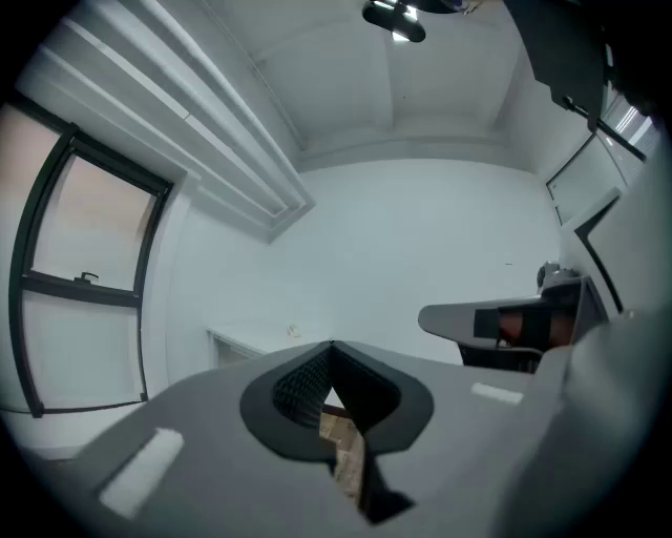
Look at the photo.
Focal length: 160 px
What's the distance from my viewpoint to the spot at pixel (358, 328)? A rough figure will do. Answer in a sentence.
The distance from the camera to the spot at pixel (358, 328) is 124 centimetres.
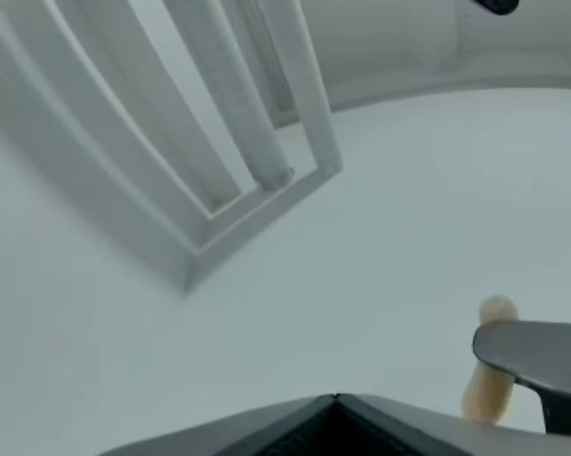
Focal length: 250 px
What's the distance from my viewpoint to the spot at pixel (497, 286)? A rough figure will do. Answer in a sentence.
The distance from the camera to the spot at pixel (497, 286) is 41 centimetres.
